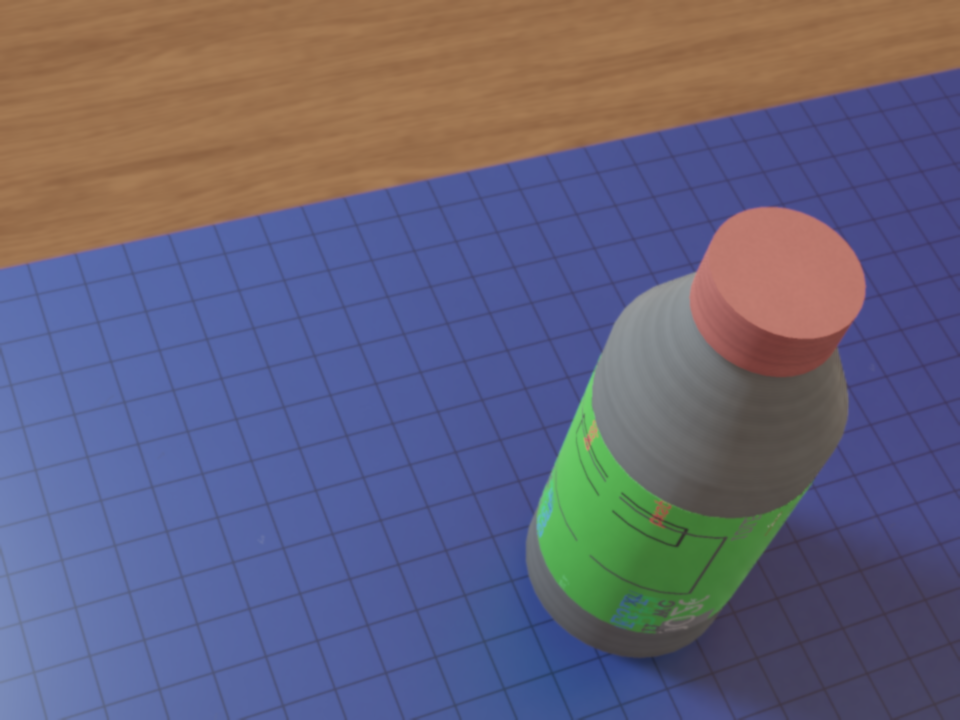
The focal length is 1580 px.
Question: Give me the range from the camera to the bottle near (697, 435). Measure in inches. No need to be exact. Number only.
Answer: 12

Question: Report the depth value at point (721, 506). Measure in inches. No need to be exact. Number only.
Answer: 12

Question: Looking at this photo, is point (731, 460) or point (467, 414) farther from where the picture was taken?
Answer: point (467, 414)

